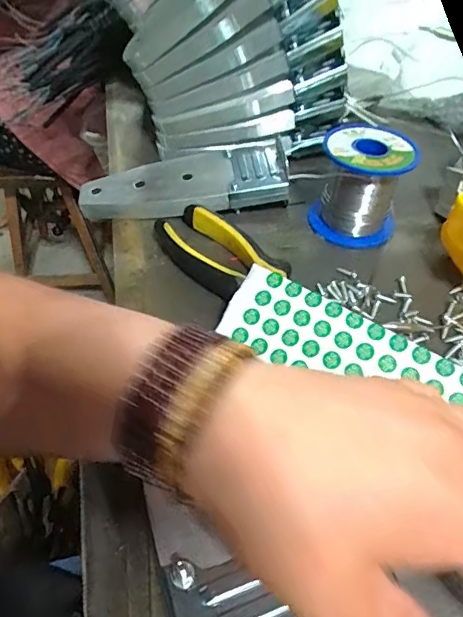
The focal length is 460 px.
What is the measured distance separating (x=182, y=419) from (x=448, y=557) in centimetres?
8.2

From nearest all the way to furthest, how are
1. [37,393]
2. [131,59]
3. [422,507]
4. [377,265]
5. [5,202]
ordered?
[422,507]
[37,393]
[377,265]
[131,59]
[5,202]

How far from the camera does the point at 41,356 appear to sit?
0.157m

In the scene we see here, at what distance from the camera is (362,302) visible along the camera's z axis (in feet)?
0.983

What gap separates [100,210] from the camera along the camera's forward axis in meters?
0.351

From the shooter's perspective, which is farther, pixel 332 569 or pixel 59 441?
pixel 59 441

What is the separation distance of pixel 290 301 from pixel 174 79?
22.0 cm

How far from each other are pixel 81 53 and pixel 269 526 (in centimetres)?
57.6

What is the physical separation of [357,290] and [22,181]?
818 mm

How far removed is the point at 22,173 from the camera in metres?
0.889

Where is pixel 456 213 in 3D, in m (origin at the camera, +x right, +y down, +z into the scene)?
(0.145, -0.061, 0.293)

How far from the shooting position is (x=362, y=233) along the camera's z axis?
34.6 centimetres

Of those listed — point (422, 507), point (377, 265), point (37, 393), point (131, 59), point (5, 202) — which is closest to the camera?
point (422, 507)

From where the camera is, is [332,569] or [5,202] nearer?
[332,569]

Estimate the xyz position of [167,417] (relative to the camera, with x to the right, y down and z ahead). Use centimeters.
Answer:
(-1.9, 3.2, 13.4)

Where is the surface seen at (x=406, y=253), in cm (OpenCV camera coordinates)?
(13.0, -4.1, 33.8)

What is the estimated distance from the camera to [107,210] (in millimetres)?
350

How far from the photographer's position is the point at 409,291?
1.012 ft

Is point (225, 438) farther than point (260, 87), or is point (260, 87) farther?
point (260, 87)

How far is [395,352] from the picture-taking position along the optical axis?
0.807ft

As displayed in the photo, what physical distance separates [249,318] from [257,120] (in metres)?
0.210

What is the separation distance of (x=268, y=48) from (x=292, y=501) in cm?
34.8

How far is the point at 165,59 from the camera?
354mm
